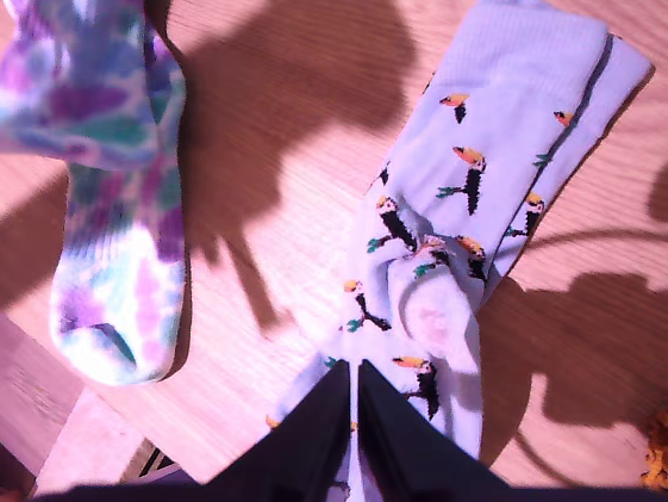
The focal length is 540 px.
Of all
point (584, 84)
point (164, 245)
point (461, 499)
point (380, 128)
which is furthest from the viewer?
point (164, 245)

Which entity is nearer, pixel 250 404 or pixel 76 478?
pixel 250 404

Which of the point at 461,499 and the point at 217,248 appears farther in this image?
the point at 217,248

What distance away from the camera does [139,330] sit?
0.288m

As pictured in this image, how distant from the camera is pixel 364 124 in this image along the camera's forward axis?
0.888 feet

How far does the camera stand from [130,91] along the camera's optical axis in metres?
0.289

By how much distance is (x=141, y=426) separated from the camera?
0.304 m

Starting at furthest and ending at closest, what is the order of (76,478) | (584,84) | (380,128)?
1. (76,478)
2. (380,128)
3. (584,84)

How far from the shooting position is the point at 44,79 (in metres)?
0.270

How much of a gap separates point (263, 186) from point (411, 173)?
0.094 m

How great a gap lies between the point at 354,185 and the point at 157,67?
12.5 cm

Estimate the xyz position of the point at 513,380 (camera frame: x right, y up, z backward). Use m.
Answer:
(0.082, -0.059, -0.244)

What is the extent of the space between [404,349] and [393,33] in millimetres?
154

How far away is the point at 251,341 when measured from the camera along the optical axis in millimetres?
285

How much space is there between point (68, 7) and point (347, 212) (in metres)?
0.171

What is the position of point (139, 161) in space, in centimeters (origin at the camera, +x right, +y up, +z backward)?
(-10.1, 4.7, -28.6)

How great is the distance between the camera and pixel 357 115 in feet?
0.892

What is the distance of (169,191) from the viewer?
29.1cm

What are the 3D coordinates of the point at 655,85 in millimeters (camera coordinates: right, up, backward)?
(138, 71, -231)

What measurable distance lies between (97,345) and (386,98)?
19.6cm

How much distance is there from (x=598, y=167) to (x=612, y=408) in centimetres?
10.5

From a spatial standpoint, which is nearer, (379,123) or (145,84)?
(379,123)

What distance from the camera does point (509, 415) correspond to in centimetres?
24.4
